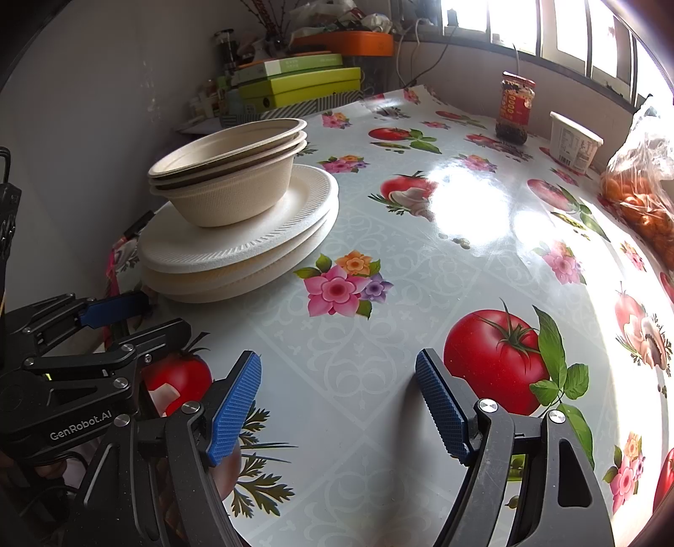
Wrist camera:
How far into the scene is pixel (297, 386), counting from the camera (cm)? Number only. 12.1
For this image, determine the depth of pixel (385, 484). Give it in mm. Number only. 86
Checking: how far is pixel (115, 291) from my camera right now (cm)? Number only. 18.2
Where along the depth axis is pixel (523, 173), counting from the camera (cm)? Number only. 25.3
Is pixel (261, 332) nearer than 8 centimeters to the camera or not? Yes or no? No
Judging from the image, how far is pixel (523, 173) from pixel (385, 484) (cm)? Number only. 36.6
